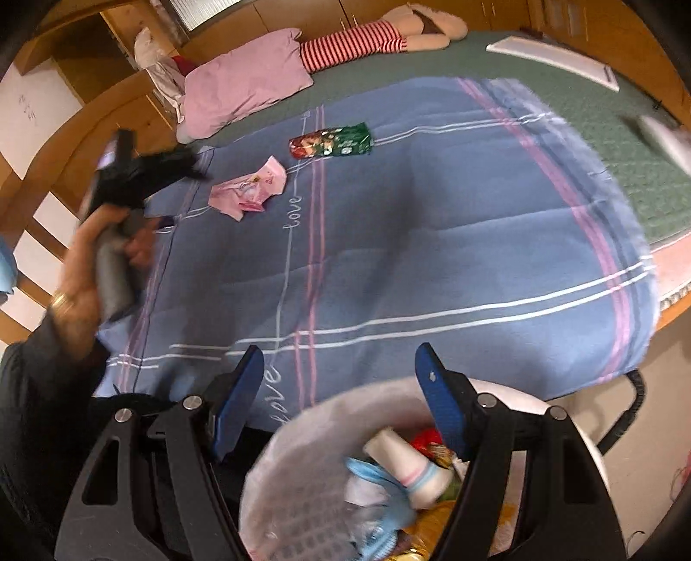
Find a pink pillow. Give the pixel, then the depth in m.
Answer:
(242,90), 0.690 m

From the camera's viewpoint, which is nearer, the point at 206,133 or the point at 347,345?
the point at 347,345

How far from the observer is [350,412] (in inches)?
6.51

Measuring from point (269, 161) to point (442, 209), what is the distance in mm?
277

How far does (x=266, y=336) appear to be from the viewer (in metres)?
0.265

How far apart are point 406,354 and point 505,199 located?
207mm

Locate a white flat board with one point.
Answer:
[552,60]

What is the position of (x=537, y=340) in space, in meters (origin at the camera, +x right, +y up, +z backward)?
(0.169, -0.051, -0.181)

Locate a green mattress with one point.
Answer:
[561, 99]

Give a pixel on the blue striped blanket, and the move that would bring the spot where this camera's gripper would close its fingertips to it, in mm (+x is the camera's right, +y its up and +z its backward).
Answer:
[432, 241], offset (90, 77, -128)

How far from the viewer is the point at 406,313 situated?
230 millimetres

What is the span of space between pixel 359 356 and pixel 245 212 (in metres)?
0.301

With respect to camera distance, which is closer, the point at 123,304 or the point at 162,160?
the point at 123,304

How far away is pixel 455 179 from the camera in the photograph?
29.0cm

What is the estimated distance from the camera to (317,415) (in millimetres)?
173

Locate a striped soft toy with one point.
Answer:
[358, 39]

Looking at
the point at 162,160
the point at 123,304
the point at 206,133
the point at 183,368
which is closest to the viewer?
the point at 123,304

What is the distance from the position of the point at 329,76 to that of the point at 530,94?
639mm

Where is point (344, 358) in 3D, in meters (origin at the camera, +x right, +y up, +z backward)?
(0.002, -0.069, -0.230)

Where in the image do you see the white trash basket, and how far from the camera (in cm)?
[298,500], 18.9 cm

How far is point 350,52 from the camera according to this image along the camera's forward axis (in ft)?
2.381

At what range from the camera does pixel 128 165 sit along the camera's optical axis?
0.168m

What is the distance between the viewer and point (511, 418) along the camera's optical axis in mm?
61
